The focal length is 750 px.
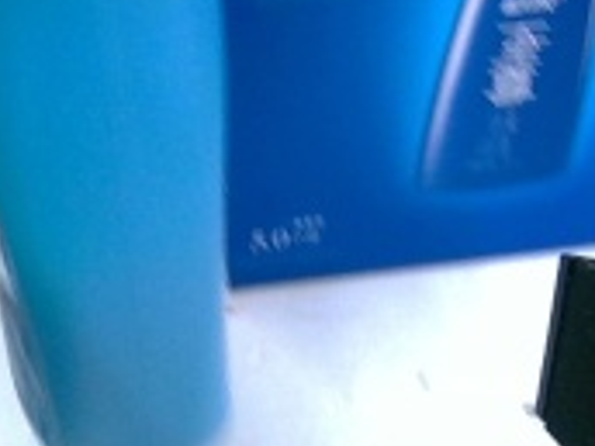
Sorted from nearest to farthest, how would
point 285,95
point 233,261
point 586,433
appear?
point 586,433, point 285,95, point 233,261

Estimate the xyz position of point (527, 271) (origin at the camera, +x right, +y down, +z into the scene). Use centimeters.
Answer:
(10.3, 2.3, 36.6)

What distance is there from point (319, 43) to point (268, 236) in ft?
0.299

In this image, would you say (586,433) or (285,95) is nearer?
(586,433)

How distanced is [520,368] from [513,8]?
140mm

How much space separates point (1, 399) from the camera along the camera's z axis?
29.8cm

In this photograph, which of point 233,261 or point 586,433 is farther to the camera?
point 233,261

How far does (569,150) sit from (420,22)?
0.315 ft

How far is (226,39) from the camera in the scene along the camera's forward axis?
0.895 ft

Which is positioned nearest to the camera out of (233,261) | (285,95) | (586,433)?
(586,433)

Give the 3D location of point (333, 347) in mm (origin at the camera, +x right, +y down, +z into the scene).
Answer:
(14, 53, 327)

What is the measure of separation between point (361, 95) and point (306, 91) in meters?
0.022

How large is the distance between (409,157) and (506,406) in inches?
4.17

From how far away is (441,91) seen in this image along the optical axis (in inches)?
12.09

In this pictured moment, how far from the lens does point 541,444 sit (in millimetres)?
294

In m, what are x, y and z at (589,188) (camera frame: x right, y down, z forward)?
(0.125, -0.015, 0.354)

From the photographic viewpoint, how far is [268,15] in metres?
0.271

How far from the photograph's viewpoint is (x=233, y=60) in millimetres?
279

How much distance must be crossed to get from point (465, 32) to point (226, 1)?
90 mm

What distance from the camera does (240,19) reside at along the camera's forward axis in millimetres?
269

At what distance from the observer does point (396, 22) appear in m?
0.284

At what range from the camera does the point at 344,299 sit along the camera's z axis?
34.9 cm
